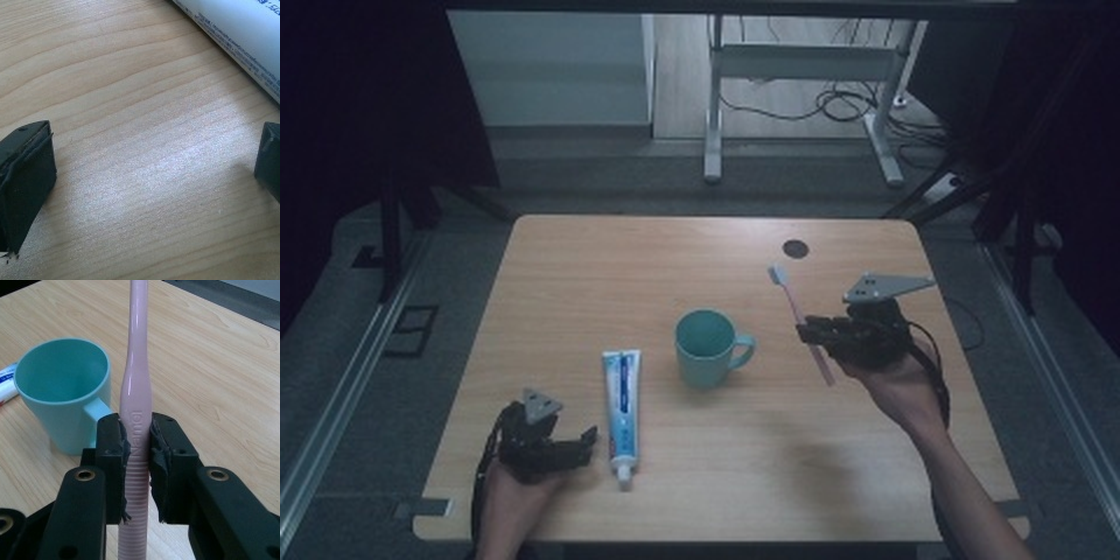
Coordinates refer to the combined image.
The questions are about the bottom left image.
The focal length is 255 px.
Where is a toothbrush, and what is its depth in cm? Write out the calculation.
Pixel: (134, 390)
Edge pixels: (120, 419), (150, 420)
Apparent size = √((150 − 120)² + (420 − 419)²) = 30 px
True size ≈ 1.1 cm
Distance from the camera = focal length × true size ÷ apparent size = 255 × 1.1 ÷ 30 = 9.3 cm
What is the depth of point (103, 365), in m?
0.25
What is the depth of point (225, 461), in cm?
27.3
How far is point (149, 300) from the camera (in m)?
0.47
